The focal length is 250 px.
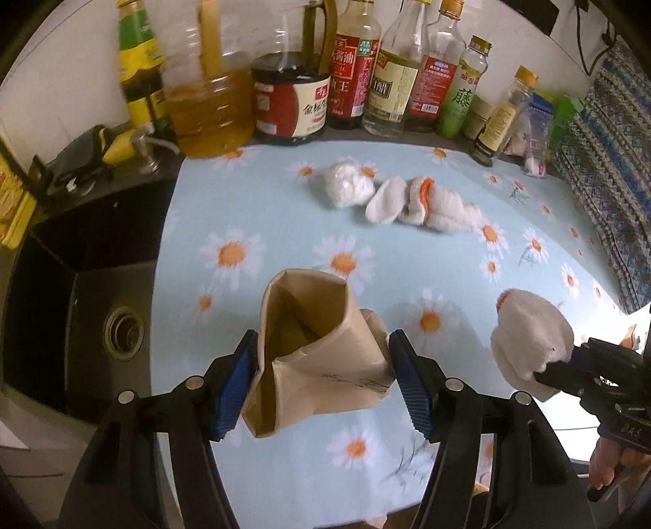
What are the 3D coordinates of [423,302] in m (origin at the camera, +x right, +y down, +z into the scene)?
(0.090, 0.028, 0.223)

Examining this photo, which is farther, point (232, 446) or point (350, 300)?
point (232, 446)

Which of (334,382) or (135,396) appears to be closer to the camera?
(135,396)

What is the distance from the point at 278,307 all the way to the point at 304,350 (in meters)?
0.021

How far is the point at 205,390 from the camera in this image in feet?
0.230

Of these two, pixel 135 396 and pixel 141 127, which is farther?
pixel 141 127

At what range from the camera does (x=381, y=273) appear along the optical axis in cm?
23.1

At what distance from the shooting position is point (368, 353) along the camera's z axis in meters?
0.087

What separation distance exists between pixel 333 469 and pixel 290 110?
0.362 meters

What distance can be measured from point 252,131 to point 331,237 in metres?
0.201

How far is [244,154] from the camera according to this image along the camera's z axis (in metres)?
0.289

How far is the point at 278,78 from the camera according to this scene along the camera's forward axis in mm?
213

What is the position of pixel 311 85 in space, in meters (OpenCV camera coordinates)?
(-0.018, -0.211, 0.227)

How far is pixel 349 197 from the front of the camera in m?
0.236

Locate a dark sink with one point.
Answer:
(81,309)

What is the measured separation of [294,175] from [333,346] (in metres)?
0.244

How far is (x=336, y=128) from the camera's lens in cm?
33.0

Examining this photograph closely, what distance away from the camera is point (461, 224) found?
0.765ft
